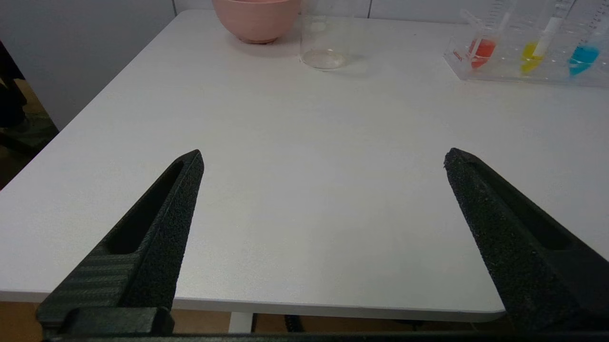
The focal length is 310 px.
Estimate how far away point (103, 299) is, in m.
0.062
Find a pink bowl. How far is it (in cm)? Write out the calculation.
Position in the image: (259, 20)
Opposite edges: (221, 21), (293, 21)
Span in pixels = 293 − 221 = 72 px
Real span ≈ 11.4 cm
Distance from the camera = focal length × real span / span in pixels = 310 × 11.4 / 72 = 49.1 cm
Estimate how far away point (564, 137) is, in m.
0.355
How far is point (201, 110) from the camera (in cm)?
36.9
